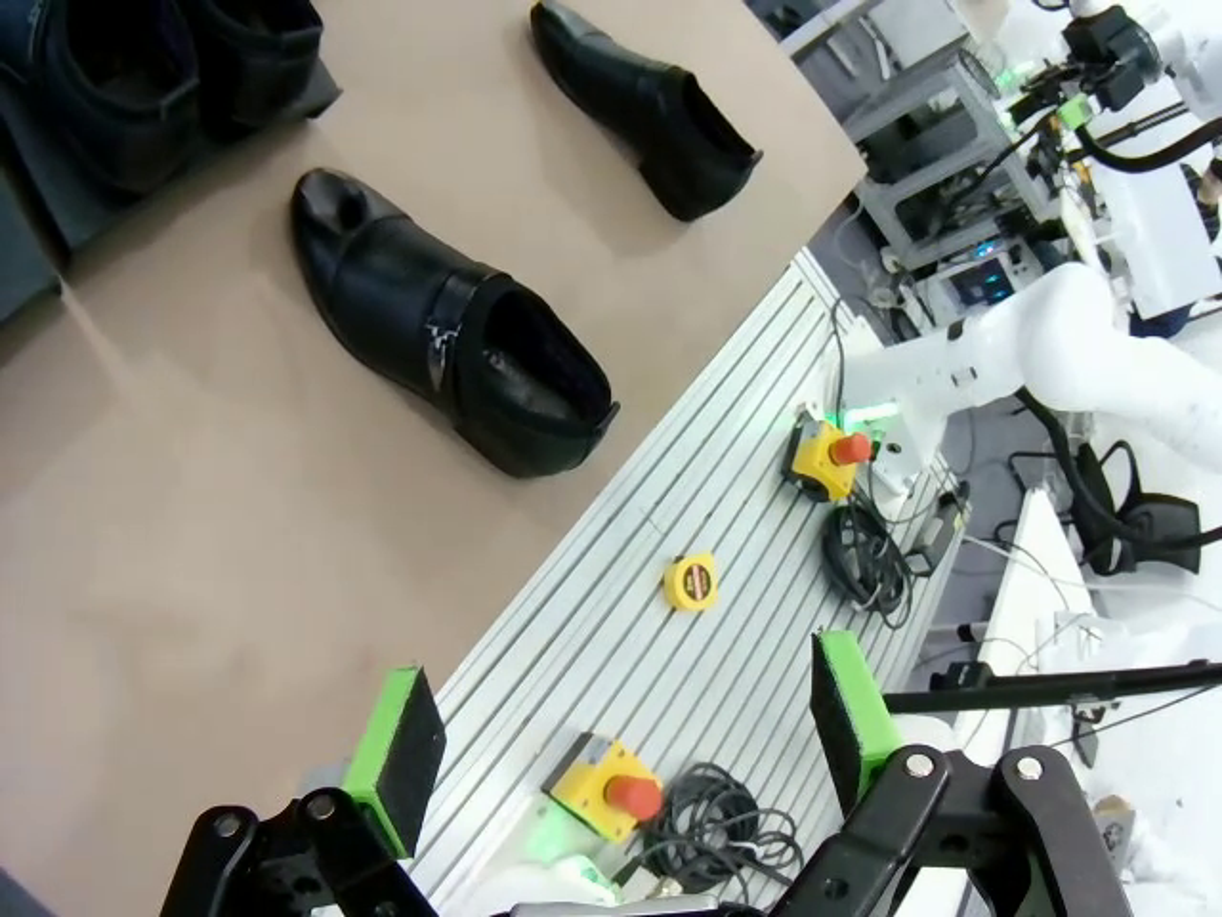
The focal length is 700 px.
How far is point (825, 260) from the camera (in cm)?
233.5
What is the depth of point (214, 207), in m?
0.398
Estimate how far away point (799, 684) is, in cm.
82.3
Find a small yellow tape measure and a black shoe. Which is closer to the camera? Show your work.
Small yellow tape measure: pixel (690, 583), depth ≈ 72.7 cm
Black shoe: pixel (697, 163), depth ≈ 57.8 cm
Compare the depths: 57.8 < 72.7
Answer: black shoe
